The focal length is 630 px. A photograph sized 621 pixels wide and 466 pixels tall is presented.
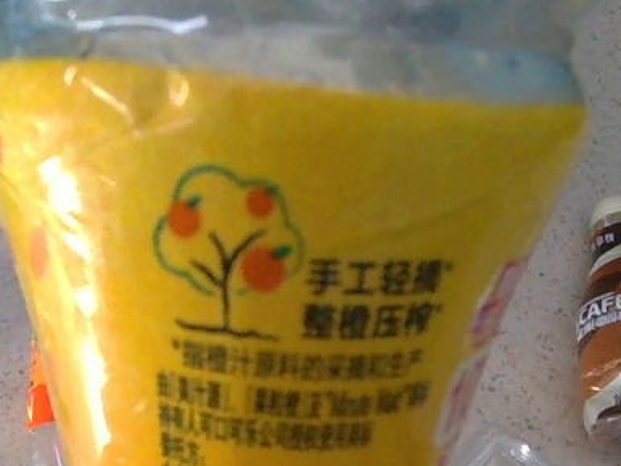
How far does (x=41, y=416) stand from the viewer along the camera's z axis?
310 mm

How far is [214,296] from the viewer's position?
5.1 centimetres

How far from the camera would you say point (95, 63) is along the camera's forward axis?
0.172 feet

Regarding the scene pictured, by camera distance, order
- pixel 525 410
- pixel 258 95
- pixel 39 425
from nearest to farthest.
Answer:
pixel 258 95 → pixel 39 425 → pixel 525 410

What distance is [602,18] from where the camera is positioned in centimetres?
57.4

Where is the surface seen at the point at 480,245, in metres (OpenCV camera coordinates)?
(0.015, 0.001, 0.057)

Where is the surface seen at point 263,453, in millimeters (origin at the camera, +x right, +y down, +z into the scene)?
(-4, 19, 52)

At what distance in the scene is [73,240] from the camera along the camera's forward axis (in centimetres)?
5.3

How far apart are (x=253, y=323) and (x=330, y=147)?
1.5 cm

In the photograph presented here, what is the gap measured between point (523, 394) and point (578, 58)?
0.994 feet

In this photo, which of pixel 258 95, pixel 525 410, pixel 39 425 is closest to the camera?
pixel 258 95

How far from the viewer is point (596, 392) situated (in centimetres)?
32.7

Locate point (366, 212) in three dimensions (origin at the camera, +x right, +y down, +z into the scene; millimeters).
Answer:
(4, -2, 52)

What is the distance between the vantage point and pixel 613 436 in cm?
32.1

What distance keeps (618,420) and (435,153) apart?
0.308 metres

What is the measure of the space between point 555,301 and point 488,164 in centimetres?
38.2

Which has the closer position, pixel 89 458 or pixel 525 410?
pixel 89 458

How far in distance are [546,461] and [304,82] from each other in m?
0.349

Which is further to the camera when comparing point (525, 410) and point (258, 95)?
point (525, 410)

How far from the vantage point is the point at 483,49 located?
0.061 metres

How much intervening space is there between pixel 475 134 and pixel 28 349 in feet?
1.331

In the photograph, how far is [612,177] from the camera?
0.468 m

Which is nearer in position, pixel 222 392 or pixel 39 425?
pixel 222 392
